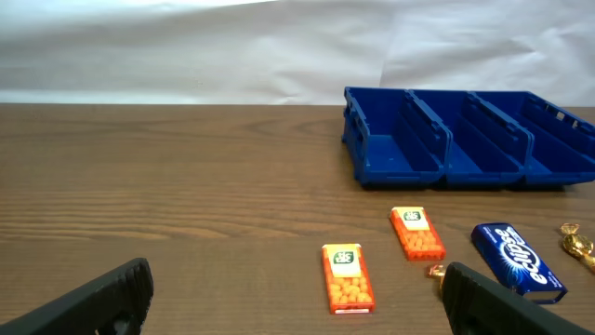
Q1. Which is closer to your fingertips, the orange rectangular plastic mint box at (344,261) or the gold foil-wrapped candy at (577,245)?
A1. orange rectangular plastic mint box

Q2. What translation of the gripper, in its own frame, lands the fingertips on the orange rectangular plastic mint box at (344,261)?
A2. right: 0.040 m / down: 0.128 m / forward: 0.143 m

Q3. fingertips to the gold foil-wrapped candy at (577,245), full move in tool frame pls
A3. right: 0.281 m / down: 0.132 m / forward: 0.186 m

